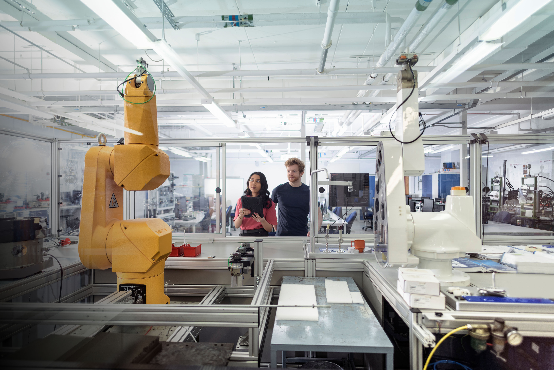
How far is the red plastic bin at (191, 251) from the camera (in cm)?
192.1
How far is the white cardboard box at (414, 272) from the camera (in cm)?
112.4
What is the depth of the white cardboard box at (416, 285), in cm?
100.8
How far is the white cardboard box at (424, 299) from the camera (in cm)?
100.5
